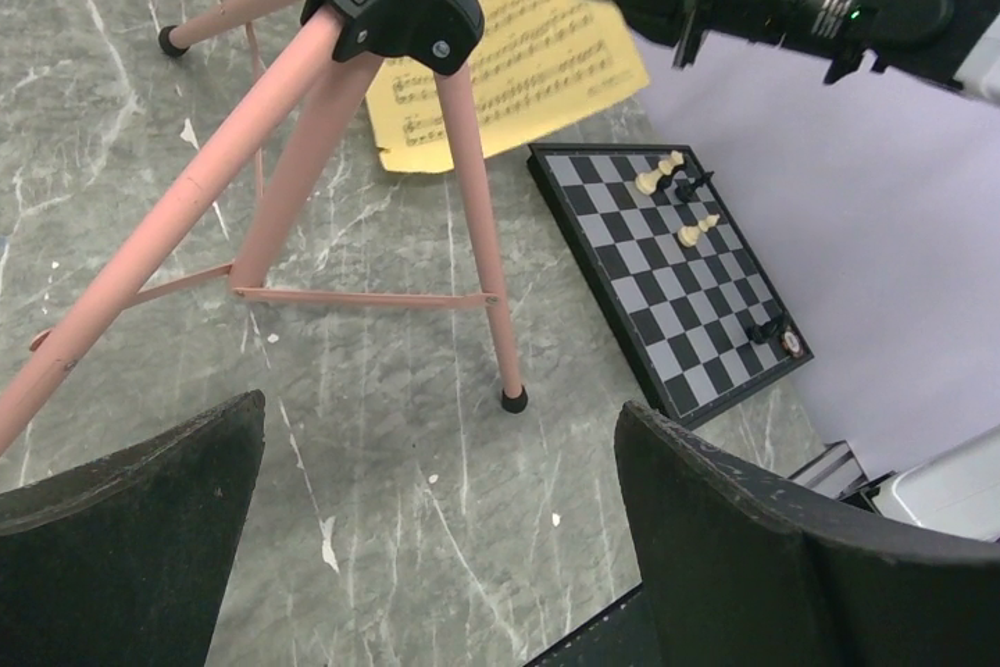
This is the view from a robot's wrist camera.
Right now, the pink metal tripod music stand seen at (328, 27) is 12 centimeters from the gripper tips.
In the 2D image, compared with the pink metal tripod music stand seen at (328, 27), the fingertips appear lower.
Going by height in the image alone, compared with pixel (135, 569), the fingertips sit higher.
